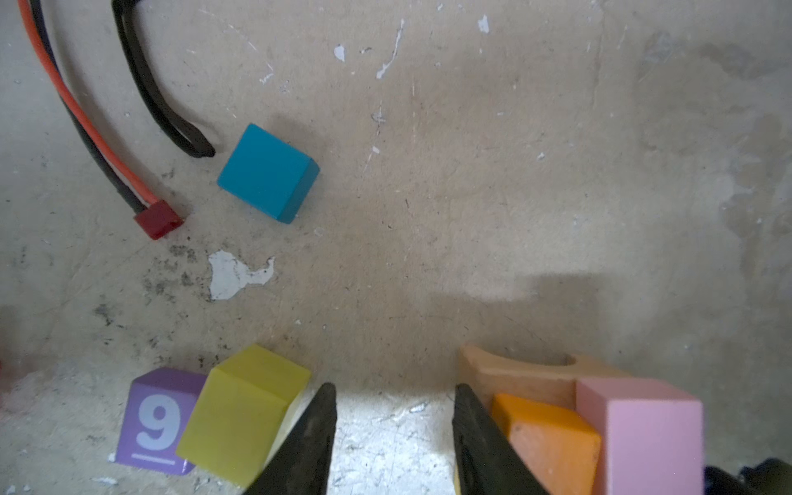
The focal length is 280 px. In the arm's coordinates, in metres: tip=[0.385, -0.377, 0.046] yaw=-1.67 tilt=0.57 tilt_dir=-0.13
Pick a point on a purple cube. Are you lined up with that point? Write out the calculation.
Purple cube: at (163, 392)
Going straight down, the gripper lands at: (390, 372)
Error right in the image ~ -0.090 m
Error up in the image ~ -0.002 m
Image right, in the arm's axes = (cos(yaw), sin(yaw)) = (cos(-1.67), sin(-1.67)) = (-0.099, -0.995)
Image up, in the arm's axes = (-sin(yaw), cos(yaw)) = (0.995, -0.099)
Move = error right * image right + error up * image up = -0.090 * (-0.099, -0.995) + (-0.002) * (0.995, -0.099) = (0.007, 0.090) m
Target = tip + move = (0.385, -0.377) + (0.007, 0.090) = (0.392, -0.287) m
Length of the move = sqrt(0.007**2 + 0.090**2) = 0.090 m
Lined up (within 0.02 m)? 0.090 >= 0.02, so no
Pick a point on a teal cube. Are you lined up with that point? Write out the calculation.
Teal cube: at (268, 174)
Going straight down, the gripper lands at: (390, 372)
Error right in the image ~ -0.051 m
Error up in the image ~ 0.079 m
Image right, in the arm's axes = (cos(yaw), sin(yaw)) = (cos(-1.67), sin(-1.67)) = (-0.099, -0.995)
Image up, in the arm's axes = (-sin(yaw), cos(yaw)) = (0.995, -0.099)
Move = error right * image right + error up * image up = -0.051 * (-0.099, -0.995) + 0.079 * (0.995, -0.099) = (0.084, 0.043) m
Target = tip + move = (0.385, -0.377) + (0.084, 0.043) = (0.469, -0.334) m
Length of the move = sqrt(0.084**2 + 0.043**2) = 0.094 m
Lined up (within 0.02 m)? 0.094 >= 0.02, so no
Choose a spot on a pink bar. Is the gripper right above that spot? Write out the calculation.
Pink bar: at (647, 418)
Going straight down, the gripper lands at: (390, 372)
Error right in the image ~ 0.074 m
Error up in the image ~ 0.000 m
Image right, in the arm's axes = (cos(yaw), sin(yaw)) = (cos(-1.67), sin(-1.67)) = (-0.099, -0.995)
Image up, in the arm's axes = (-sin(yaw), cos(yaw)) = (0.995, -0.099)
Move = error right * image right + error up * image up = 0.074 * (-0.099, -0.995) + 0.000 * (0.995, -0.099) = (-0.007, -0.074) m
Target = tip + move = (0.385, -0.377) + (-0.007, -0.074) = (0.378, -0.451) m
Length of the move = sqrt((-0.007)**2 + (-0.074)**2) = 0.074 m
Lined up (within 0.02 m)? 0.074 >= 0.02, so no
